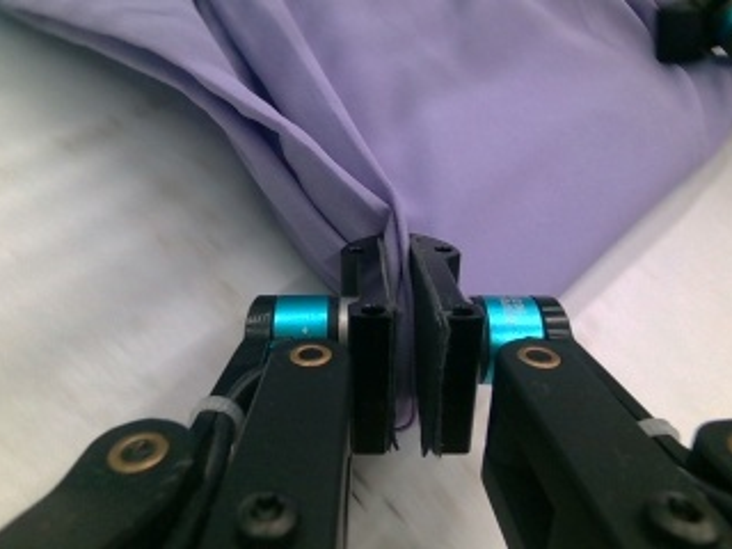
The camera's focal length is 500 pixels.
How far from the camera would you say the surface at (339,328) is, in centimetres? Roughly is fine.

Around 8 centimetres

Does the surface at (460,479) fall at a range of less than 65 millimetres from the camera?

No

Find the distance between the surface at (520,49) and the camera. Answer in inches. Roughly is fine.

Around 7 inches

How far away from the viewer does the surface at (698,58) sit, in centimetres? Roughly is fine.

Around 20 centimetres

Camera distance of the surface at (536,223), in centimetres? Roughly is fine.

Around 14 centimetres

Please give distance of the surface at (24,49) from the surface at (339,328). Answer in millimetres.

Around 114 millimetres

